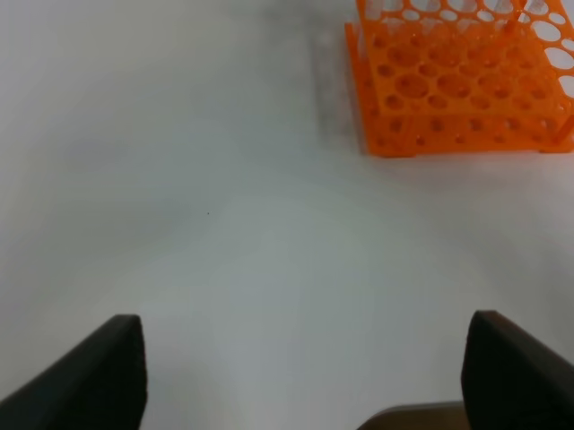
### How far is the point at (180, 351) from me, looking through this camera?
~39.1 centimetres

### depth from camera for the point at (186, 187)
~47.1 centimetres

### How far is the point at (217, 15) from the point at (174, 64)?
~9.0 centimetres

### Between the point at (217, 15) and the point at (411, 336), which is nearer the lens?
the point at (411, 336)

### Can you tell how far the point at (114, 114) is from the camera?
~50.8 centimetres

